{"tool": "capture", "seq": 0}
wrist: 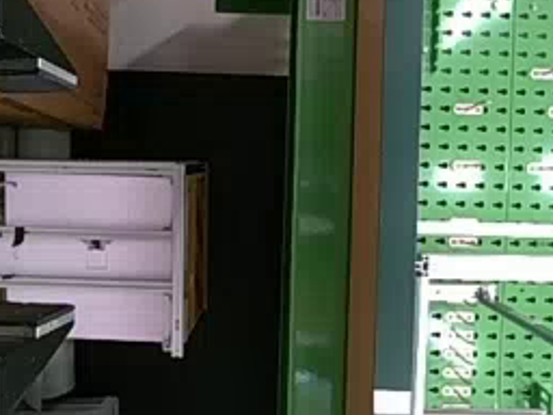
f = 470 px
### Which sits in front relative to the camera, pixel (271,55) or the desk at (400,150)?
the desk at (400,150)

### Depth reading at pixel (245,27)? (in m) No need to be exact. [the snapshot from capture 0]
1.3 m

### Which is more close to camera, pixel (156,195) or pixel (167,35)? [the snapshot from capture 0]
pixel (156,195)

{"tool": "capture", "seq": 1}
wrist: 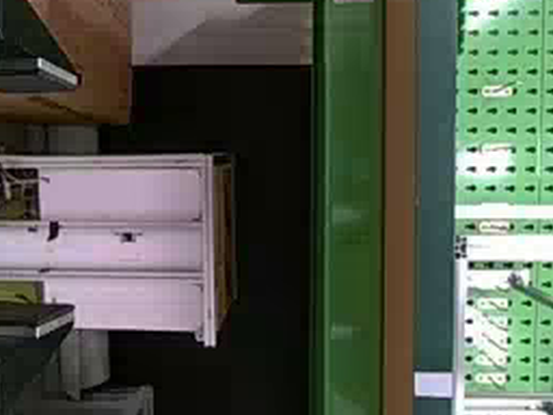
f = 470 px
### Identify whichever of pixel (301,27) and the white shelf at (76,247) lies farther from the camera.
pixel (301,27)

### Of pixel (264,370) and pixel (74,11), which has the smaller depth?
pixel (74,11)

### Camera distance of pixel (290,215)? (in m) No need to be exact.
1.3 m

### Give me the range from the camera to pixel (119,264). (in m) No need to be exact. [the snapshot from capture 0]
0.9 m

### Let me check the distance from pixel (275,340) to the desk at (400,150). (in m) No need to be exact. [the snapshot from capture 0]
1.0 m

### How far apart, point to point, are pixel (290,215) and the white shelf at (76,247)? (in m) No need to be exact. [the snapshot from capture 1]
0.6 m

